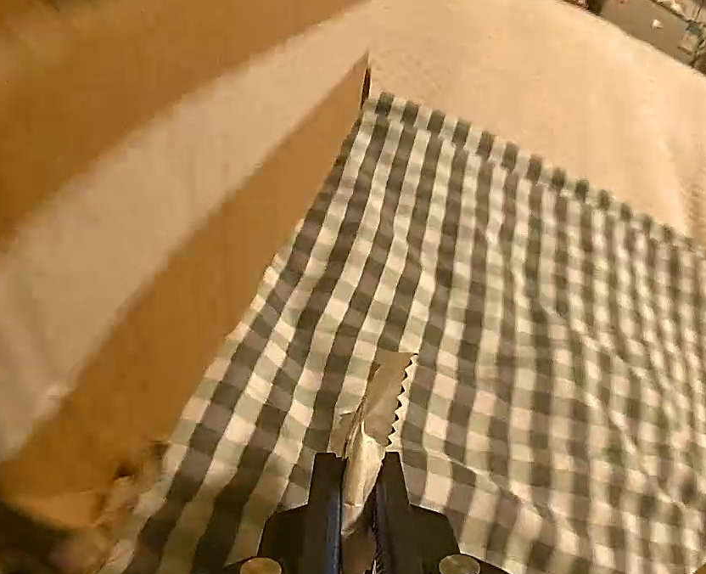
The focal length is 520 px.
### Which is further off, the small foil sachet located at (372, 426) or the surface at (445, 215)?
surface at (445, 215)

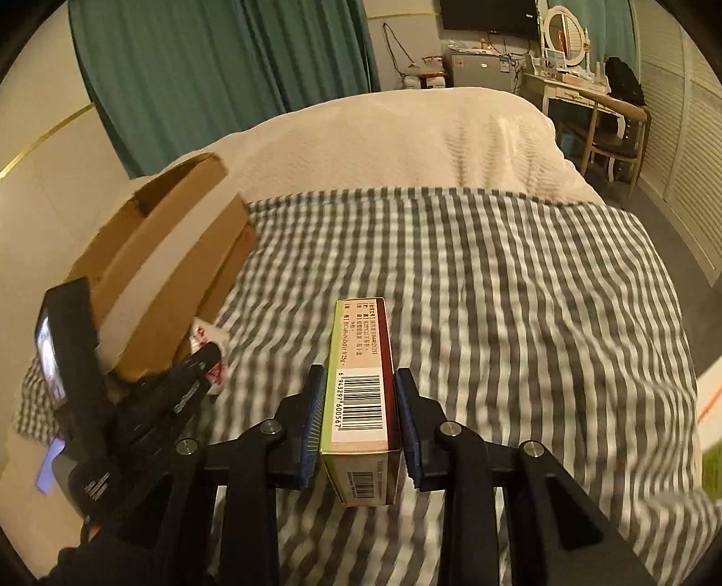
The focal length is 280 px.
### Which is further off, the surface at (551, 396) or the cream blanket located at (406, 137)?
cream blanket located at (406, 137)

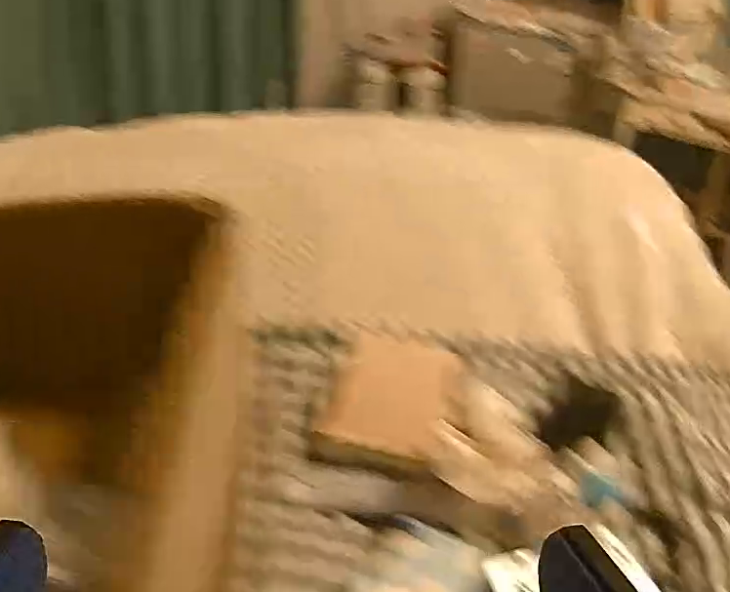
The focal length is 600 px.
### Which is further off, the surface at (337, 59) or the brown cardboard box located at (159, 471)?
surface at (337, 59)

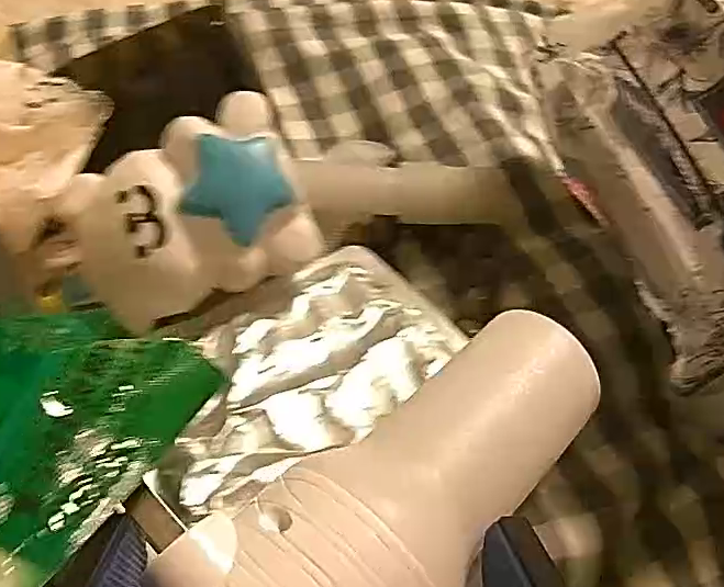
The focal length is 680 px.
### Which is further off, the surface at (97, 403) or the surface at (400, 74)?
surface at (400, 74)

